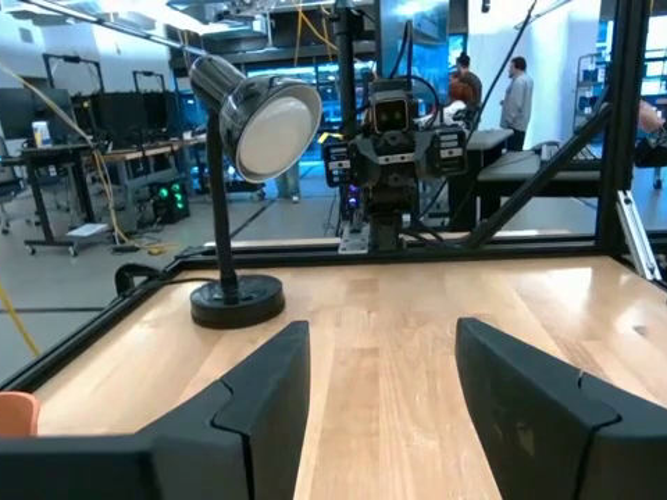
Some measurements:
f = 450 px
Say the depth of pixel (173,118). 463.8 centimeters
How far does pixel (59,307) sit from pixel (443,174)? 303.7 centimeters
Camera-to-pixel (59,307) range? 289.7 centimeters
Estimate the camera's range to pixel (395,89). 62.3 centimeters
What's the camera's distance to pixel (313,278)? 71.8 centimeters
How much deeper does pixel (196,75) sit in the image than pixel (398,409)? 14.6 centimeters
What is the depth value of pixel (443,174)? 58.6 centimeters
